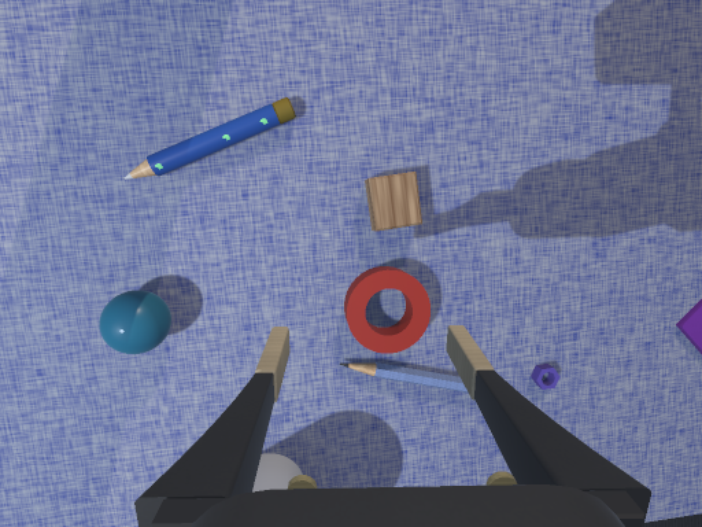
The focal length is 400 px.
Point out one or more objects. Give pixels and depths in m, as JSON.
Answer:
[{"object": "ball", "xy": [135, 321], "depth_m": 0.228}, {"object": "nut", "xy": [550, 379], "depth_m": 0.298}, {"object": "block", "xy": [394, 201], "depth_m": 0.252}, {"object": "pencil", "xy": [409, 375], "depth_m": 0.279}, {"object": "marker", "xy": [214, 139], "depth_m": 0.243}]

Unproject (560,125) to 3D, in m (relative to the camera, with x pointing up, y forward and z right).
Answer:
(0.097, 0.279, 0.147)

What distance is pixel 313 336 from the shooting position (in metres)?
0.279

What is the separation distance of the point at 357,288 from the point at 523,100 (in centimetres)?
17.3

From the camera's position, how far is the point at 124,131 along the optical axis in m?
0.249

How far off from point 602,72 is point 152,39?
300 millimetres

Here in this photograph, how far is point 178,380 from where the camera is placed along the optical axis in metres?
0.273

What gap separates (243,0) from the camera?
24.7cm

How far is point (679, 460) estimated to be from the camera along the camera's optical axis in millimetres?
324

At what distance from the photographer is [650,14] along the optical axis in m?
0.276

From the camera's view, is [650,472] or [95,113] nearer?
[95,113]

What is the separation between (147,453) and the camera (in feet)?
0.908

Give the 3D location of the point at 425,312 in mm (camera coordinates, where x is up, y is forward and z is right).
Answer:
(-33, 265, 50)

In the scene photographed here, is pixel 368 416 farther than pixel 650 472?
No

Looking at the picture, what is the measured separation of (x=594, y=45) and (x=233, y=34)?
0.799 ft

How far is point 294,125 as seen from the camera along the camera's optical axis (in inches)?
10.23

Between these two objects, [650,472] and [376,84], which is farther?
[650,472]

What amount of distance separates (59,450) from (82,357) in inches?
2.69
